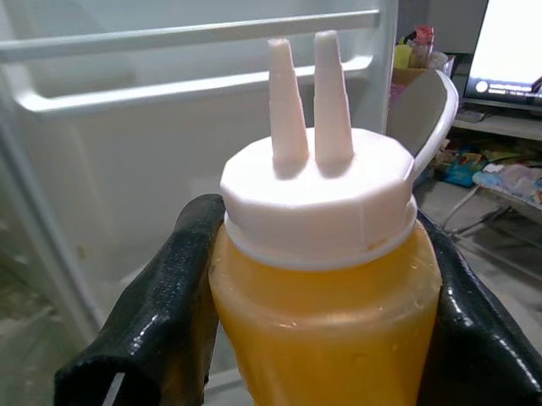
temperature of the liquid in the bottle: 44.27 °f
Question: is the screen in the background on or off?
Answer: the screen is on and glowing bright white.

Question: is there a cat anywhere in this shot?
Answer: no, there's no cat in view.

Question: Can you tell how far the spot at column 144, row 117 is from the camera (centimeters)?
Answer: approximately 34.0 centimeters

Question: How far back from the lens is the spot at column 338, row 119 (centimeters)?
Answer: approximately 6.1 centimeters

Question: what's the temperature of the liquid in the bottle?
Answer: the liquid is at 44.27 °f.

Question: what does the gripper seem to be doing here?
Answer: it seems to be putting a squeeze bottle into a fridge or taking it out.

